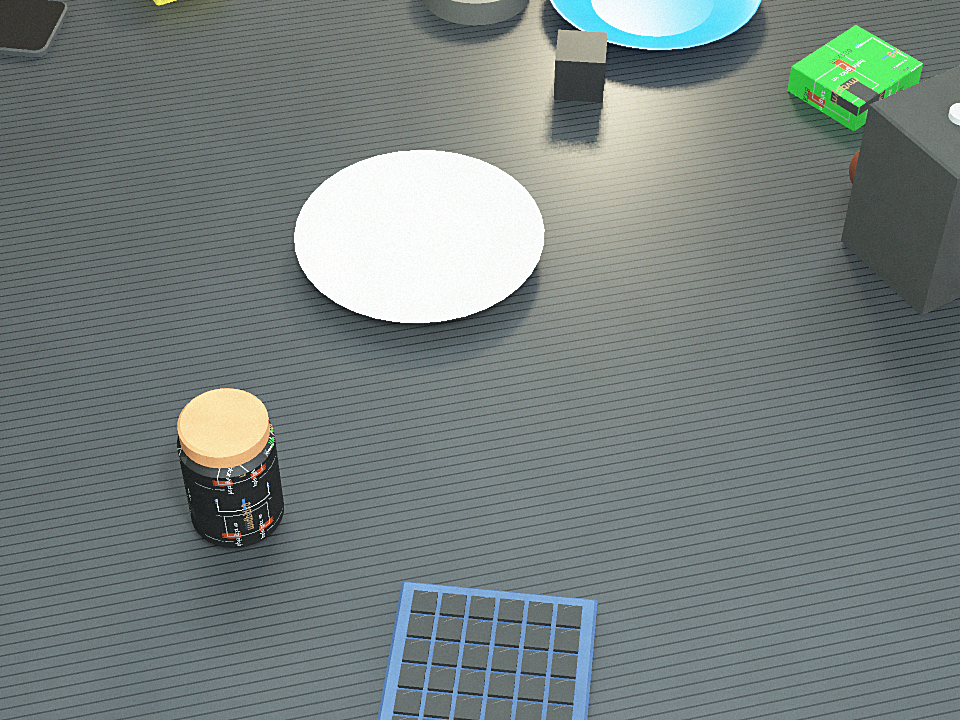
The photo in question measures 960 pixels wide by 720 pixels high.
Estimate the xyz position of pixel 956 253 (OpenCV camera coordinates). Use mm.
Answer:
(355, -79, 1315)

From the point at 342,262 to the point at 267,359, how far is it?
0.11 meters

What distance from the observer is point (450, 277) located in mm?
1374

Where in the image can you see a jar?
[230, 468]

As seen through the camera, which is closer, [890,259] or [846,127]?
[890,259]

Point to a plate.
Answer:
[419, 236]

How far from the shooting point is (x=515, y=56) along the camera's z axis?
5.141 feet

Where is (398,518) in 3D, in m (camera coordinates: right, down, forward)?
(-0.056, 0.110, 1.221)

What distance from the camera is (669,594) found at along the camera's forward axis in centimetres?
117.8

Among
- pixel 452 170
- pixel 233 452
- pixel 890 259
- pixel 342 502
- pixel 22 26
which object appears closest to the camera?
pixel 233 452

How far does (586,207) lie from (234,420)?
1.350ft

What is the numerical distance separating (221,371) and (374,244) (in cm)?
17.1

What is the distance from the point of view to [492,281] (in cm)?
136.1

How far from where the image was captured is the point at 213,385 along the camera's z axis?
1.30m

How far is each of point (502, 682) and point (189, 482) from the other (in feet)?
0.80

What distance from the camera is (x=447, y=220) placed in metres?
1.42

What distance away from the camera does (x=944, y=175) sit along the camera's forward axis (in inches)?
49.51

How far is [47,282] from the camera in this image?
137.7 cm
